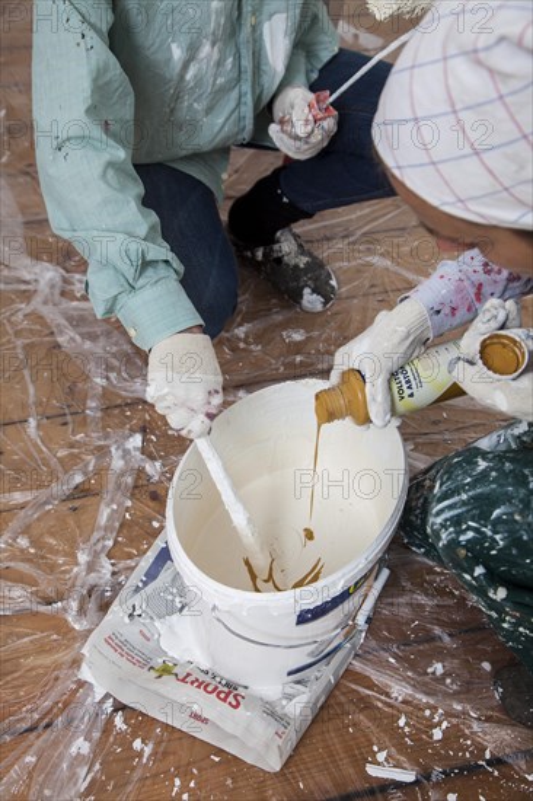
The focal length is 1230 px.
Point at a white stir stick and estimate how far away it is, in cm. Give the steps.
Location: (235, 506)
Edge pixels: (201, 437), (265, 574)
Size in pixels = sqrt((265 - 201)**2 + (574 - 437)**2) = 151 px
Actual size ~ 18.1 cm
Distance from the camera = focal length * actual size / size in pixels = 1230 * 18.1 / 151 = 147.4 cm
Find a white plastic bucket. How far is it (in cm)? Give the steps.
Location: (280, 517)
Edge pixels: (227, 677), (324, 383)
Size in pixels = sqrt((324 - 227)**2 + (677 - 383)**2) = 310 px
Actual size ~ 38.5 cm
Distance from the camera = focal length * actual size / size in pixels = 1230 * 38.5 / 310 = 152.8 cm
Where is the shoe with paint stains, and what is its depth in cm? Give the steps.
Location: (291, 270)
Edge pixels: (232, 238), (334, 299)
Size in pixels = sqrt((334 - 232)**2 + (299 - 238)**2) = 119 px
Actual size ~ 18.5 cm
Distance from the camera = focal length * actual size / size in pixels = 1230 * 18.5 / 119 = 191.2 cm
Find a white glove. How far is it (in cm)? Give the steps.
Location: (385, 353)
Edge pixels: (369, 414), (417, 300)
Size in pixels = sqrt((417 - 369)**2 + (414 - 300)**2) = 124 px
Actual size ~ 14.9 cm
Distance from the camera = focal length * actual size / size in pixels = 1230 * 14.9 / 124 = 147.8 cm
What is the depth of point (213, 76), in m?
1.62
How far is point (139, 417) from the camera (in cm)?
178.5
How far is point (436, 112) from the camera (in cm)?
113.2
